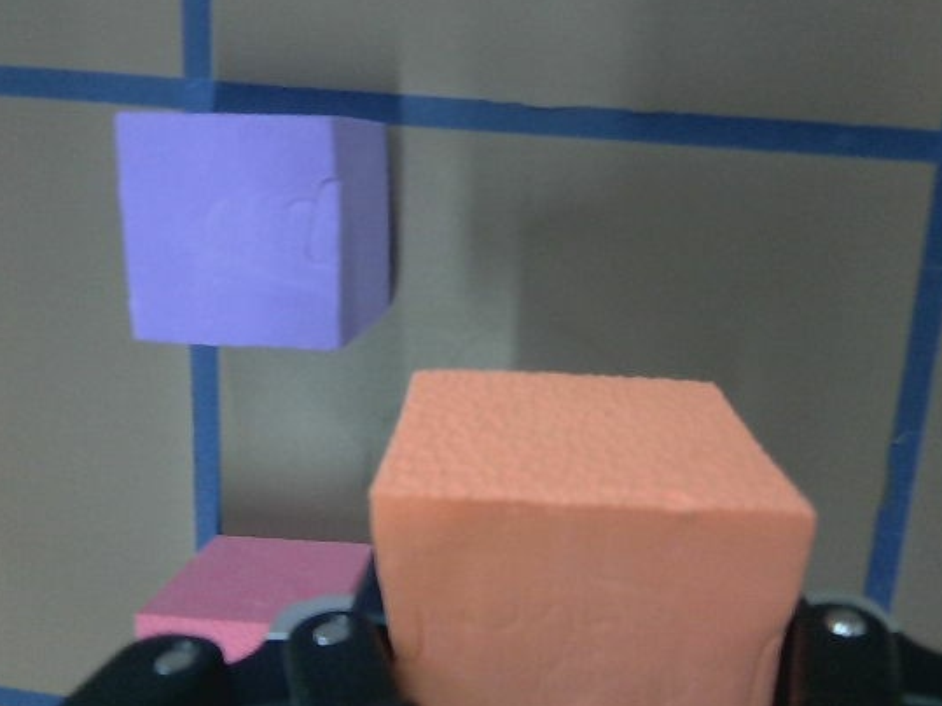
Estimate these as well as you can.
> From the camera's view, which side of the orange block at x=591, y=540 should you push, left or right, to slide it toward the purple block at x=254, y=212?
A) right
B) left
A)
> If this image loads line by line from the bottom up, which of the purple block at x=254, y=212 or the orange block at x=591, y=540 appears on screen first?
A) the orange block
B) the purple block
A)
> Would the orange block at x=591, y=540 lead if the purple block at x=254, y=212 and the orange block at x=591, y=540 got reeled in toward the camera together?
A) yes
B) no
A)
> If the purple block at x=254, y=212 were moved to exactly where the orange block at x=591, y=540 is, would it look smaller in the photo?
A) yes
B) no
B)
> A curtain is raised over the photo from its bottom edge. Which of the purple block at x=254, y=212 or the orange block at x=591, y=540 gets covered first?
A) the orange block
B) the purple block
A)
> Which horizontal direction in the camera image points from the orange block at x=591, y=540 toward the purple block at x=254, y=212: right or left?
A) right
B) left
B)
